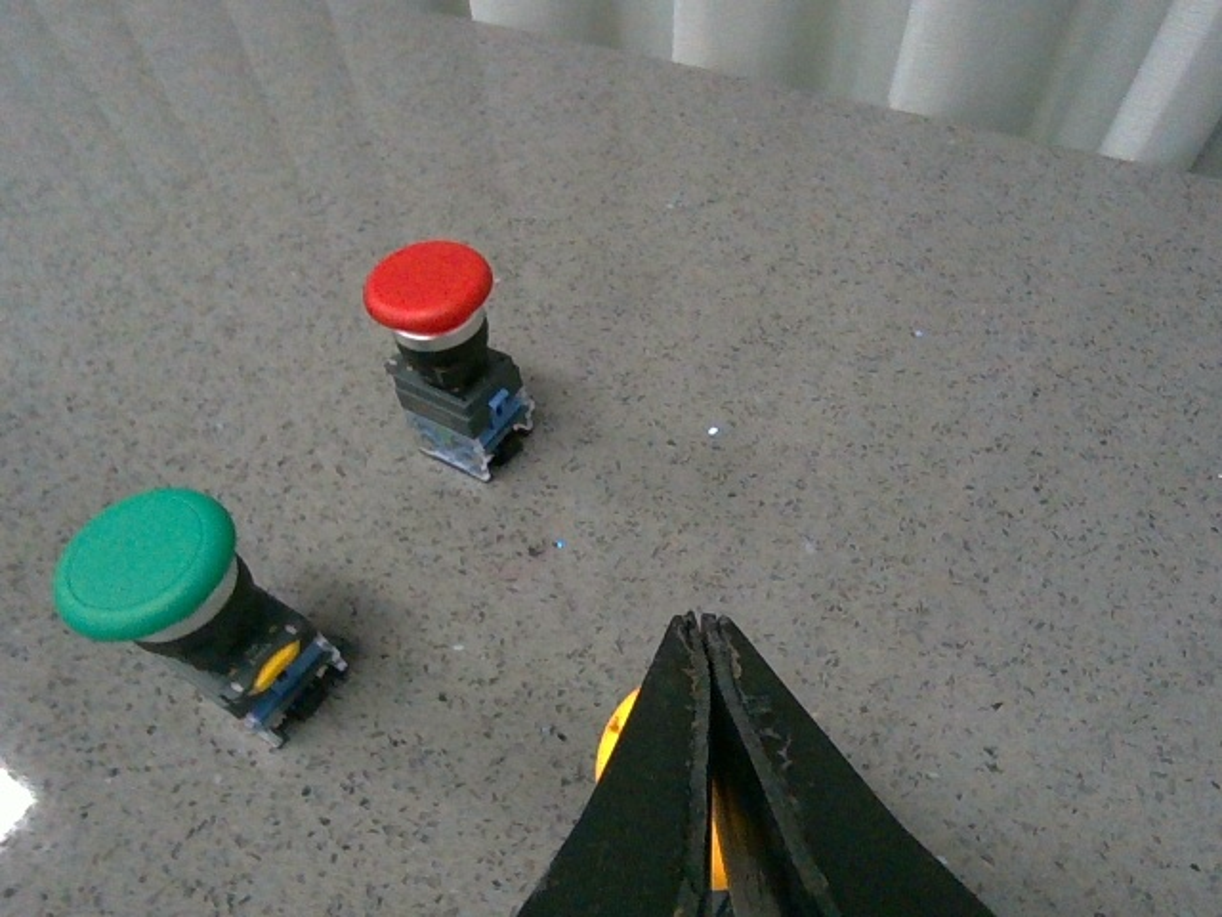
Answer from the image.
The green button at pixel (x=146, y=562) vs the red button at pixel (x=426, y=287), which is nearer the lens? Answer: The green button
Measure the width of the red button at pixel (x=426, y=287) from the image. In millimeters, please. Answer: 37 mm
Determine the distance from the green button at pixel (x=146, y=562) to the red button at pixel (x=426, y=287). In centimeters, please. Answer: 10.3 cm
